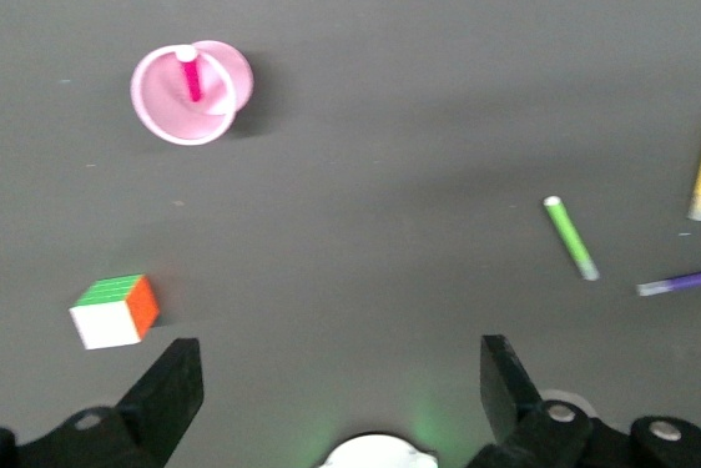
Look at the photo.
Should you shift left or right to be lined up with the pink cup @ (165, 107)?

left

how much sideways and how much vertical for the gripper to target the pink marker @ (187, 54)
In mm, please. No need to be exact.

146 to the left, 150 up

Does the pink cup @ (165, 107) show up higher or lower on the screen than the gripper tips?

higher

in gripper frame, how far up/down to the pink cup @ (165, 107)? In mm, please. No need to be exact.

111 up

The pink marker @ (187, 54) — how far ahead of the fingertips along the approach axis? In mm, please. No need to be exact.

255

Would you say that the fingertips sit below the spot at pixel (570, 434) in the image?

no

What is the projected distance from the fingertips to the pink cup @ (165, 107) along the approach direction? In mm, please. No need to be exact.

322

